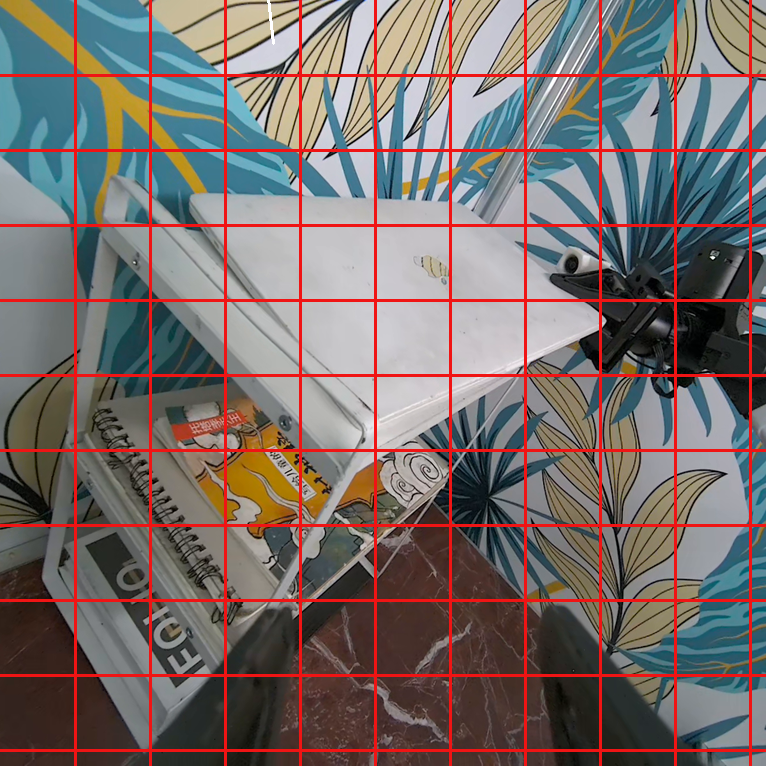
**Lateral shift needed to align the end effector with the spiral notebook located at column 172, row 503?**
16.5 centimetres to the left

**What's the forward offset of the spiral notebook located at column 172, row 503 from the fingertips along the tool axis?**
approximately 16.6 centimetres

